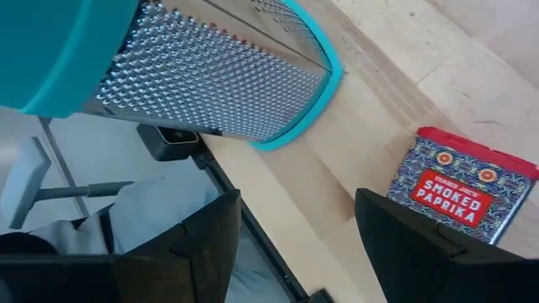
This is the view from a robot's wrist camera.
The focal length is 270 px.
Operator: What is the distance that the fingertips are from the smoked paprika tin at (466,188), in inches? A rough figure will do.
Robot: 4
